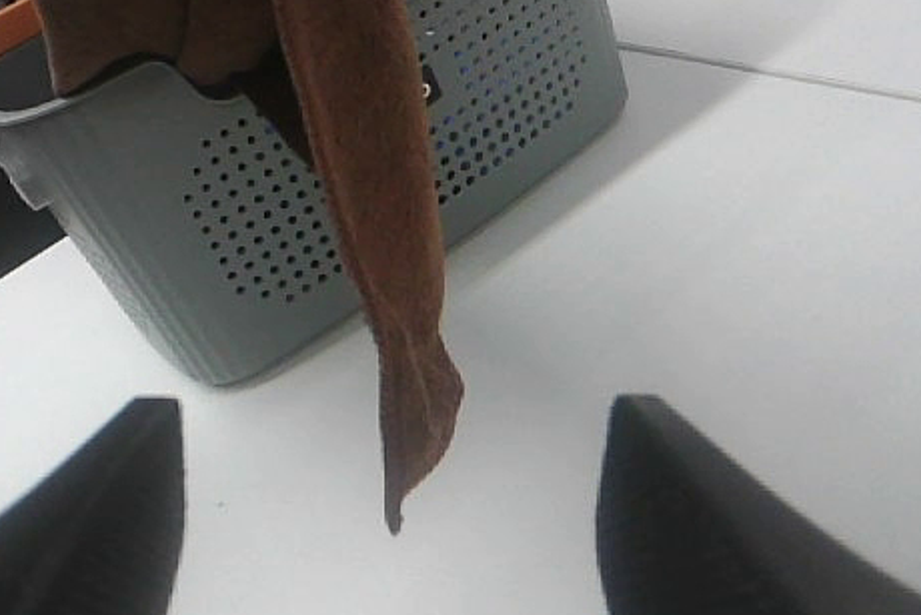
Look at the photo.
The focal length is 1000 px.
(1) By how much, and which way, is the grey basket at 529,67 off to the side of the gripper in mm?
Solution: right: 81
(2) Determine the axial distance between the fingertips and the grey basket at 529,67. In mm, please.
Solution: 411
